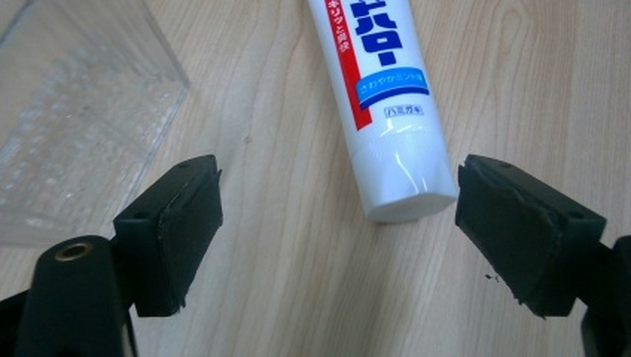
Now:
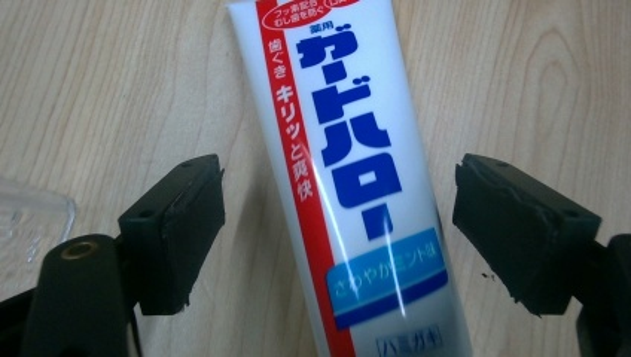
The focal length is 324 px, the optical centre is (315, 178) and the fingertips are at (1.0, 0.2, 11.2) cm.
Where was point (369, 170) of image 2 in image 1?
[384, 36]
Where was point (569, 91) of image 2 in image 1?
[522, 27]
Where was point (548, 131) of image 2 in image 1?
[507, 50]
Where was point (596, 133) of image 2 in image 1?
[541, 52]
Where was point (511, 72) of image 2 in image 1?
[482, 14]
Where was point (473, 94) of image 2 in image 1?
[456, 26]
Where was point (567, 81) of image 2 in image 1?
[521, 21]
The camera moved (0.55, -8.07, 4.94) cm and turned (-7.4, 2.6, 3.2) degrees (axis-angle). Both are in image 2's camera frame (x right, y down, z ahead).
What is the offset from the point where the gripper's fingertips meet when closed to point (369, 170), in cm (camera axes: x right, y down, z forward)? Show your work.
Match in image 1: (384, 36)
Lens distortion: small
Without the rotation = (384, 36) rotated by (7.4, -2.6, -3.2) degrees = (363, -19)
Parallax in y = -19 − 170 = -189 px
Pixels from centre = -19 − 178 = -197 px
Depth = (focal length × move down − pixels from centre × move ahead) ÷ parallax = (324 × (-8.07) − (-197) × 4.94) ÷ (-189) = (-2614.68 − (-973.18)) ÷ (-189) = -1641.5 ÷ (-189) = 8.7 cm
Right of the camera = (x − centre x) × depth ÷ focal length = (369 − 315) × 8.7 ÷ 324 = 1.4 cm
Down from the camera = (y − centre y) × depth ÷ focal length = (170 − 178) × 8.7 ÷ 324 = -0.2 cm
From the fingertips = (right, down, depth) − fingertips = (1.4, -0.2, 8.7) − (1.0, 0.2, 11.2) = (0.4, -0.4, -2.5) cm
Is that point where the fingertips would close? maybe
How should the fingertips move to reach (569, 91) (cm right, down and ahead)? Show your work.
Match in image 1: (522, 27)
Lens distortion: small
Without the rotation = (522, 27) rotated by (7.4, -2.6, -3.2) degrees = (506, -34)
Parallax in y = -34 − 91 = -125 px
Pixels from centre = -34 − 178 = -212 px
Depth = (focal length × move down − pixels from centre × move ahead) ÷ parallax = (324 × (-8.07) − (-212) × 4.94) ÷ (-125) = (-2614.68 − (-1047.28)) ÷ (-125) = -1567.4 ÷ (-125) = 12.5 cm
Right of the camera = (x − centre x) × depth ÷ focal length = (569 − 315) × 12.5 ÷ 324 = 9.8 cm
Down from the camera = (y − centre y) × depth ÷ focal length = (91 − 178) × 12.5 ÷ 324 = -3.4 cm
From the fingertips = (right, down, depth) − fingertips = (9.8, -3.4, 12.5) − (1.0, 0.2, 11.2) = (8.8, -3.6, 1.3) cm
Is that point where the fingertips would close? no
